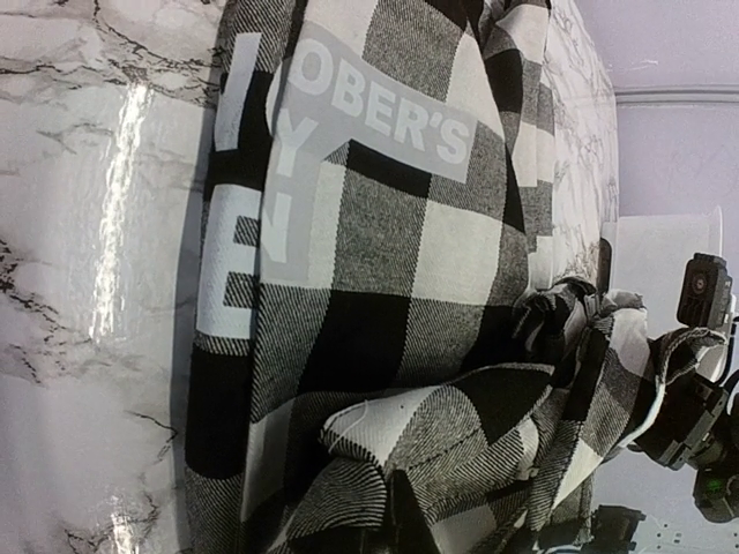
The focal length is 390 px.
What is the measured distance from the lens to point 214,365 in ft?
0.283

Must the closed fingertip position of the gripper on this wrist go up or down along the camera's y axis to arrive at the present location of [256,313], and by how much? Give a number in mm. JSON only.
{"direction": "up", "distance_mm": 46}

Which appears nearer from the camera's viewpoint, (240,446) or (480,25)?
(240,446)

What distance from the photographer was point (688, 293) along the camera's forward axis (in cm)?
21.5

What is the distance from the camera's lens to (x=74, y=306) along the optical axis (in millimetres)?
74

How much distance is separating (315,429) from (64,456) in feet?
0.243

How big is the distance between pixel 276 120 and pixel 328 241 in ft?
0.115

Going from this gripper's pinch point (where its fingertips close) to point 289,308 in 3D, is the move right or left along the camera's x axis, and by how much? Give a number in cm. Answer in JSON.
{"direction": "left", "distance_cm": 2.3}

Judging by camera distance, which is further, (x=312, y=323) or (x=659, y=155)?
(x=659, y=155)

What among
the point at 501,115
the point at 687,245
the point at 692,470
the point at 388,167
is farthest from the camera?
the point at 692,470

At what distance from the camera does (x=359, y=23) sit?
0.101 meters

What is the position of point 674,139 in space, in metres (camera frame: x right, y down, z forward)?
(0.586, -0.287, 0.574)

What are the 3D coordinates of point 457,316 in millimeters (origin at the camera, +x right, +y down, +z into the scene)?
(30, 12, 144)

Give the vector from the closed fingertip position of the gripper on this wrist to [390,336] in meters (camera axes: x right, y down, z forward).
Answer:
(0.004, -0.036, 0.032)

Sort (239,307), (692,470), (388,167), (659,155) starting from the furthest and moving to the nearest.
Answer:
(659,155)
(692,470)
(388,167)
(239,307)

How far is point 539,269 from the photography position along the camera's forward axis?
23.0cm

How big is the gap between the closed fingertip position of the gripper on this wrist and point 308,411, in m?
0.030

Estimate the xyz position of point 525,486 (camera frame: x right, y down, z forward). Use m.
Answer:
(0.045, 0.061, 0.102)

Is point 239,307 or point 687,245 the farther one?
point 687,245

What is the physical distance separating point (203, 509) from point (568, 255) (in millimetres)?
364

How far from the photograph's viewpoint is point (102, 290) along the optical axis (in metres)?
0.080

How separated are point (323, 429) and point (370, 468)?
16 mm

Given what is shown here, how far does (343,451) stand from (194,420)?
0.129 ft

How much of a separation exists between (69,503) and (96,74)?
4.43 inches

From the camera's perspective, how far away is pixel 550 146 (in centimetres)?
23.1

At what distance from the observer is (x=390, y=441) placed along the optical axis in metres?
0.088

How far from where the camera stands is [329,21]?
94 millimetres
